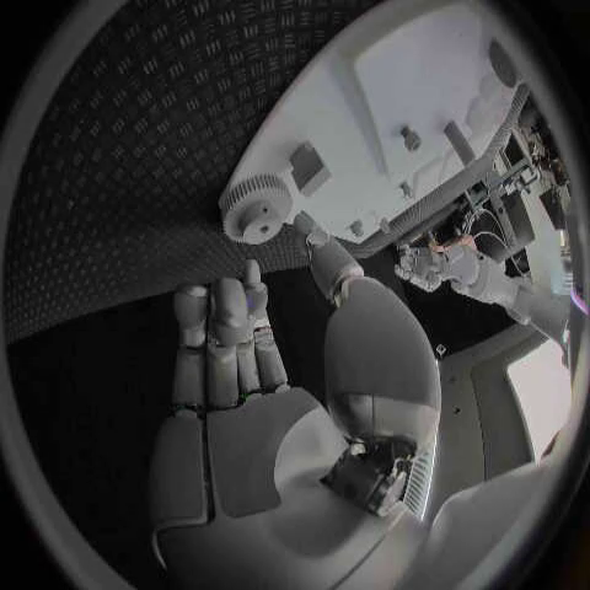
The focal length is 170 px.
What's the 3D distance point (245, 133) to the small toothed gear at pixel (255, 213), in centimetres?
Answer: 4.5 centimeters
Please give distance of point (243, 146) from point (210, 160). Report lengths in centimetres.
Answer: 2.2 centimeters
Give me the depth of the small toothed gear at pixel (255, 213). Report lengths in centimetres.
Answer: 11.3 centimeters
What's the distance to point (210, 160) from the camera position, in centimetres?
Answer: 8.3 centimeters
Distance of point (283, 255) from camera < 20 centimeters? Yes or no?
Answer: no
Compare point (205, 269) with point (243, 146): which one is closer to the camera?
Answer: point (243, 146)
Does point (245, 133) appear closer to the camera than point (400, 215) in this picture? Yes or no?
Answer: yes
